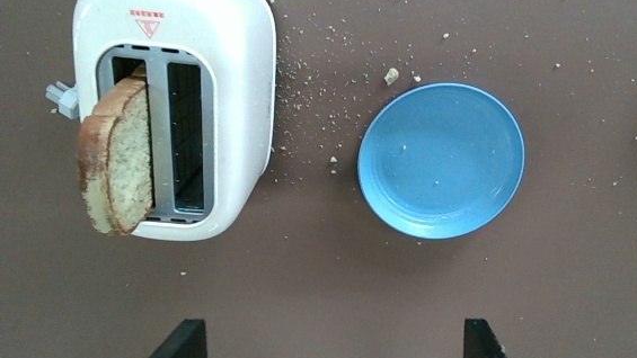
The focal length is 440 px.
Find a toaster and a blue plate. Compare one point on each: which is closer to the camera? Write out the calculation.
Toaster: at (198, 28), depth: about 32.0 cm
Blue plate: at (442, 152), depth: about 53.2 cm
Compare the depths: 32.0 < 53.2
Answer: toaster
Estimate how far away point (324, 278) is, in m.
0.60
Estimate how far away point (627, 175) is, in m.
0.56
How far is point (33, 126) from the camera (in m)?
0.50
